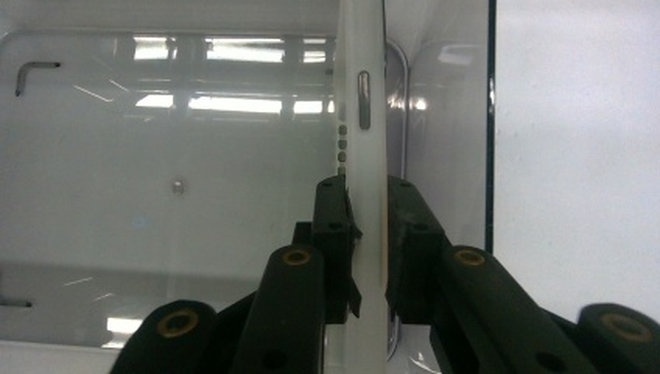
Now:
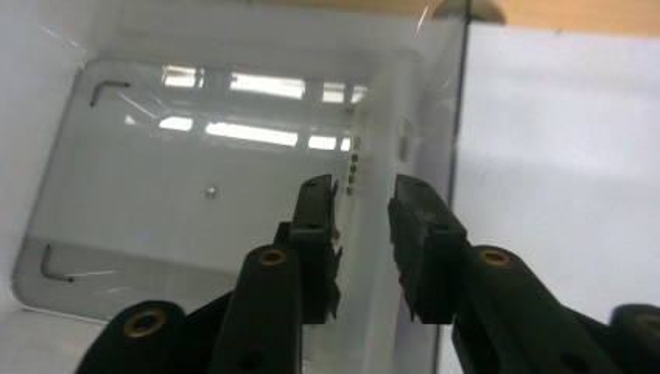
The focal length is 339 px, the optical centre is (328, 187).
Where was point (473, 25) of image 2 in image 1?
out of view
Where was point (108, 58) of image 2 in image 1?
[30, 32]
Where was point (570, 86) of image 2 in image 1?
[596, 16]
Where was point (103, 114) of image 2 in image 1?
[37, 104]
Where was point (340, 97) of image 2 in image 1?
[321, 56]
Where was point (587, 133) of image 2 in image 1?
[618, 72]
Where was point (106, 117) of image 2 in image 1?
[42, 107]
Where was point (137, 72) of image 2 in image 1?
[71, 47]
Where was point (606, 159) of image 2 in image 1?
[641, 101]
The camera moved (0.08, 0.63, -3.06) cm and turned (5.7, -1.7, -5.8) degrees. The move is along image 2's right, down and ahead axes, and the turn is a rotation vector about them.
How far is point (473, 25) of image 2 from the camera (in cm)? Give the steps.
In image 1: out of view, so can't triangulate
Depth ~ 21.5 cm
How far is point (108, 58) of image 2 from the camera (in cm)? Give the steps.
In image 1: (30, 32)
Lens distortion: small
With the camera's turn undone = (30, 32) rotated by (-5.7, 1.7, 5.8) degrees = (74, 48)
Shift in x = 74 - 108 = -34 px
Pixels from centre = 74 - 328 = -254 px
Depth = (focal length * move right - pixels from centre * move ahead) / shift = (339 * 0.08 - (-254) * (-3.06)) / (-34) = (27.12 - 777.24) / (-34) = -750.12 / (-34) = 22.1 cm
